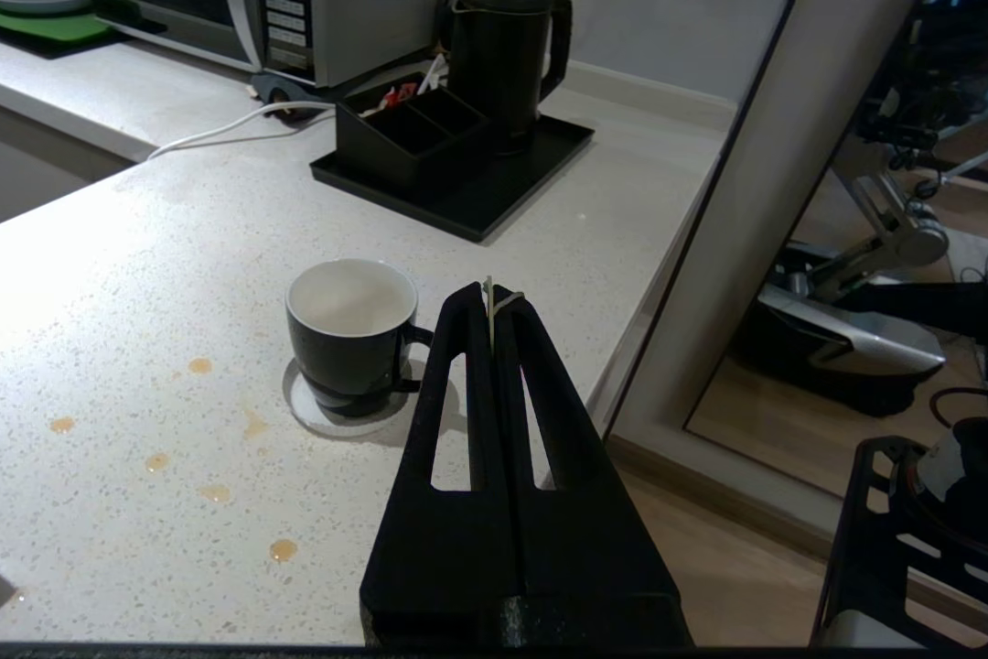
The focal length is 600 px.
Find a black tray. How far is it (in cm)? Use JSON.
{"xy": [468, 211], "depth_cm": 68.7}
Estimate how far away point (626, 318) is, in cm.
57.7
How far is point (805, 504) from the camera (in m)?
1.287
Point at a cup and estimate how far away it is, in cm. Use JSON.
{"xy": [350, 298], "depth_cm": 42.5}
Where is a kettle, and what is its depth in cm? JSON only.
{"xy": [489, 58], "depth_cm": 72.7}
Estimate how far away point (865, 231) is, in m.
1.690
